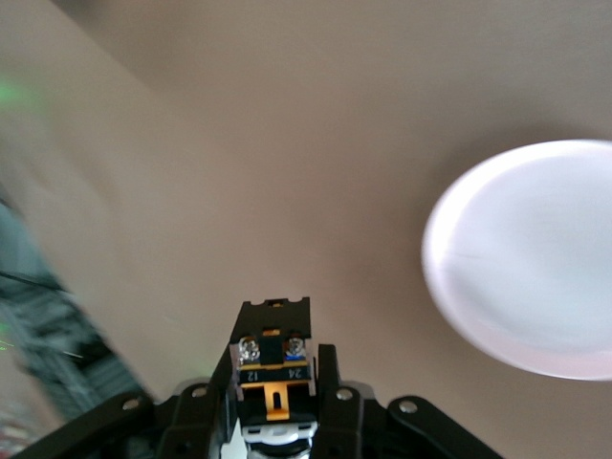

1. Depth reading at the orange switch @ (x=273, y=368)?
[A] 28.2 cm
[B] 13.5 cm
[B] 13.5 cm
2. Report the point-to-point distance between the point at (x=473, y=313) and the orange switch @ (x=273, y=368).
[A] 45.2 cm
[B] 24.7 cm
[B] 24.7 cm
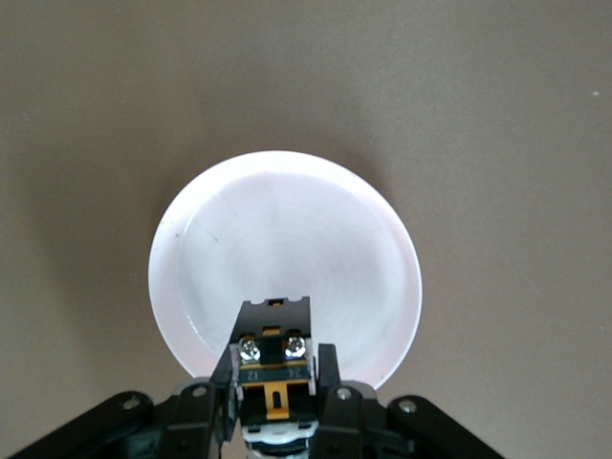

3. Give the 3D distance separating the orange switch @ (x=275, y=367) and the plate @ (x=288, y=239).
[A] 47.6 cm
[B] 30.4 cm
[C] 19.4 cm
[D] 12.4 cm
[D] 12.4 cm
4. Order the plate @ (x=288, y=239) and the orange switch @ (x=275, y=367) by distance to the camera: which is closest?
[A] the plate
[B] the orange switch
[B] the orange switch
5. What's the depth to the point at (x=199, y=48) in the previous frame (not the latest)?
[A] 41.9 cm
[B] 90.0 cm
[A] 41.9 cm
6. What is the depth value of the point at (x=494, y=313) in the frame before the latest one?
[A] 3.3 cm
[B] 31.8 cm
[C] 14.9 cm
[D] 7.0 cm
[B] 31.8 cm
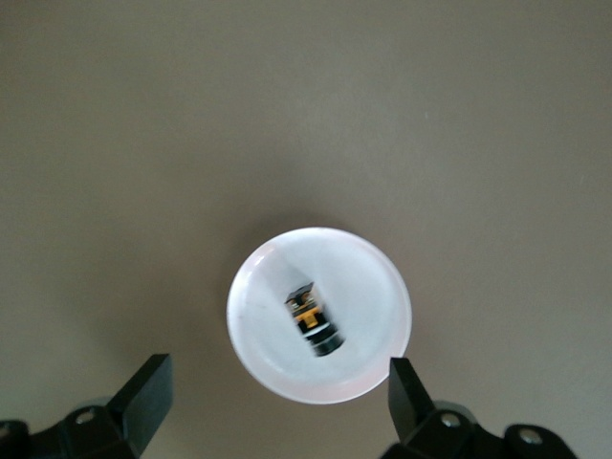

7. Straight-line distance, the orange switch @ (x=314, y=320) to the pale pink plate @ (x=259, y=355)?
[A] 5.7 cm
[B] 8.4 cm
[B] 8.4 cm
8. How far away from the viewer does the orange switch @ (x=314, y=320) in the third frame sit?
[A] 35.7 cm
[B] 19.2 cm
[A] 35.7 cm
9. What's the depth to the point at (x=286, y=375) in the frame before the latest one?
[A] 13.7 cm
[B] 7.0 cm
[A] 13.7 cm
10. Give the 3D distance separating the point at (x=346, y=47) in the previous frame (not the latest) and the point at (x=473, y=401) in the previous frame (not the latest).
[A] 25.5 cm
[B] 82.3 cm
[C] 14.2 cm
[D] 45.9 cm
[A] 25.5 cm
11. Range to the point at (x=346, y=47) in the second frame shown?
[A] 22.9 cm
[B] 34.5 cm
[A] 22.9 cm
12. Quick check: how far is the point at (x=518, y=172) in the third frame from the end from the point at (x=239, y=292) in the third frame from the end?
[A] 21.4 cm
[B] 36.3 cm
[B] 36.3 cm
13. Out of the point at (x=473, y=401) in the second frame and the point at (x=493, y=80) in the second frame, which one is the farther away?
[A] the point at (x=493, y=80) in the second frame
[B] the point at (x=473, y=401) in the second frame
[B] the point at (x=473, y=401) in the second frame
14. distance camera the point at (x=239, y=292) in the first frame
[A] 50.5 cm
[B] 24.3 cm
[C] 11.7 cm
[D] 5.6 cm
[A] 50.5 cm
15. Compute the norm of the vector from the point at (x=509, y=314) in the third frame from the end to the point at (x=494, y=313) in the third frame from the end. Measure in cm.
1.1 cm.
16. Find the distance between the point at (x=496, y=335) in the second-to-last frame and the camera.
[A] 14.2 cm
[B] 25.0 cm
[B] 25.0 cm
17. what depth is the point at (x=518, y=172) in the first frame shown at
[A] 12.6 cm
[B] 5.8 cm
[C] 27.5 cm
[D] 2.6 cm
[C] 27.5 cm
